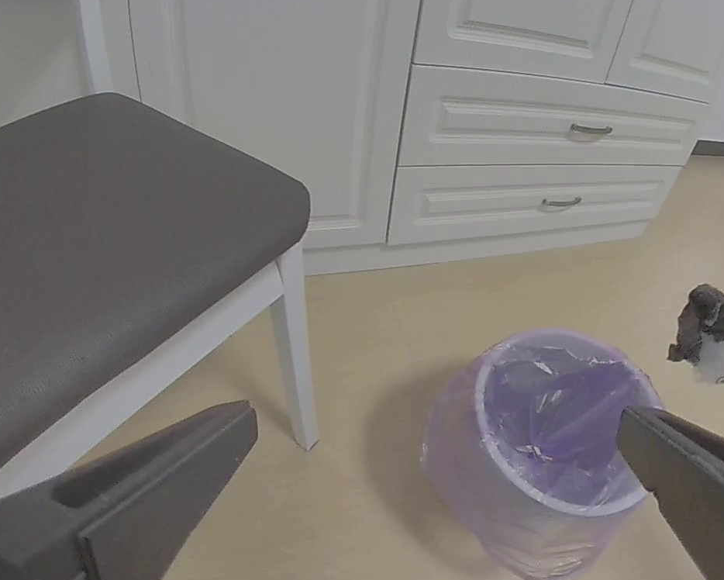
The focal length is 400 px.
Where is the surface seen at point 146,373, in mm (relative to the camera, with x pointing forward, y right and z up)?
(254, -140, -57)

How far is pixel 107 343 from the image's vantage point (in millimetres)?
202

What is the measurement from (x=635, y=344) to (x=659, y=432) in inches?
33.74

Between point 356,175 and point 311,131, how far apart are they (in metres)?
0.116

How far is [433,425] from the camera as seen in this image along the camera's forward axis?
453 millimetres

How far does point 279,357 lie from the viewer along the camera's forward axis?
1.432 ft

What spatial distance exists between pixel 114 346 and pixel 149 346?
2.1cm

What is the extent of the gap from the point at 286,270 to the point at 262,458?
0.376 metres

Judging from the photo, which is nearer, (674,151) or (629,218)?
(674,151)

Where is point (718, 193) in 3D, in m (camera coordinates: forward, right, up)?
(1.280, 1.534, 0.363)

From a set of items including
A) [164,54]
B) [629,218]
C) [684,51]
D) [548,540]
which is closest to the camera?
[548,540]

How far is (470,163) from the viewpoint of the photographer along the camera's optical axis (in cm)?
69.7

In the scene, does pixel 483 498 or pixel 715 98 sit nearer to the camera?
pixel 483 498

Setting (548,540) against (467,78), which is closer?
(548,540)

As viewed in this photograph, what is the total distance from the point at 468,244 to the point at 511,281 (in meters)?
0.132

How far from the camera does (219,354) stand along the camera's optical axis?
70.7 centimetres

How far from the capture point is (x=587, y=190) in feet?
2.642

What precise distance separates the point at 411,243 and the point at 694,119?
765 mm

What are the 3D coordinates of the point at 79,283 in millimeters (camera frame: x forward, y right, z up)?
(219, -167, -2)

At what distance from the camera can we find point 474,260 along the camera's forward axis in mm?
909

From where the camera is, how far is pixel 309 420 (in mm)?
538

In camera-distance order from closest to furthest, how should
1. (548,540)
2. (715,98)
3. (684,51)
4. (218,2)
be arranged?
(548,540)
(218,2)
(684,51)
(715,98)

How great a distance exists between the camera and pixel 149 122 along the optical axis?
36.5cm
